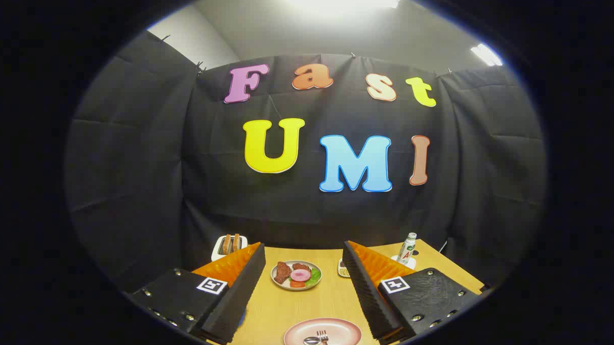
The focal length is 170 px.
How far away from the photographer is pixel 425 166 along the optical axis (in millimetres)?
780

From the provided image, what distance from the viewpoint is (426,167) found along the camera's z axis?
2.561 ft

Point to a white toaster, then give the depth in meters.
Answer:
[227, 246], 0.446 meters

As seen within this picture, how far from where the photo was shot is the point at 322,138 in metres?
0.758

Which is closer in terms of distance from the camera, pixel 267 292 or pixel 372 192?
pixel 267 292

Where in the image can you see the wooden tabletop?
(268,307)

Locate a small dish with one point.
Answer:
[341, 269]

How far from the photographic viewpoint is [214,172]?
29.90 inches

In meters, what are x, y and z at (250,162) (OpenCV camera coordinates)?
(-0.267, -0.058, 0.759)

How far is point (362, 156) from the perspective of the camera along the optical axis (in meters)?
0.766

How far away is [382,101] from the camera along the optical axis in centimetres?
74.9

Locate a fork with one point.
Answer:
(324,339)

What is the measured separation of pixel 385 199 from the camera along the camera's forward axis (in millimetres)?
792

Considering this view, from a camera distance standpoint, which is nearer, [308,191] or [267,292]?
[267,292]

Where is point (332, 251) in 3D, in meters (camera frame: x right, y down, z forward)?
(0.142, 0.494, 0.802)

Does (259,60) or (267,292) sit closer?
(267,292)

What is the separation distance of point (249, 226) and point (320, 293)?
0.524 m

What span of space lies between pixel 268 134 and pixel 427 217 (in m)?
1.083

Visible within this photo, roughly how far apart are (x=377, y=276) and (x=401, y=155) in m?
0.851

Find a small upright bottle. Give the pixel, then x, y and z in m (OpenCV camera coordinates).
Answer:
(408, 248), at (0.441, 0.370, 0.549)

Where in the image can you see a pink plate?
(295, 336)

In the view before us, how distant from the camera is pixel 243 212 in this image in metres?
0.780

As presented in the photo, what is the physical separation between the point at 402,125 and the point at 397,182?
0.357m
